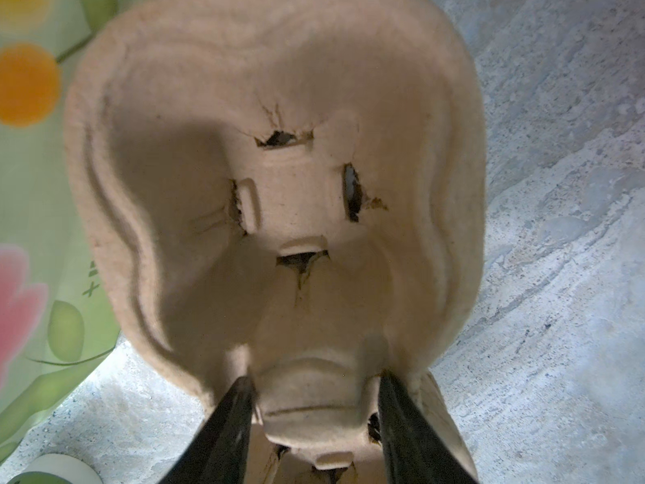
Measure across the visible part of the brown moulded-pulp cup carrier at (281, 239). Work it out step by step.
Actual size ≈ 10.3 cm
Edge pixels: (87, 239), (483, 239)
Size in the image = 483 - 87 = 396 px
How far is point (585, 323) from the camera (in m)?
0.158
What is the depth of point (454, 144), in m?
0.065
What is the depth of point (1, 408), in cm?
10.0
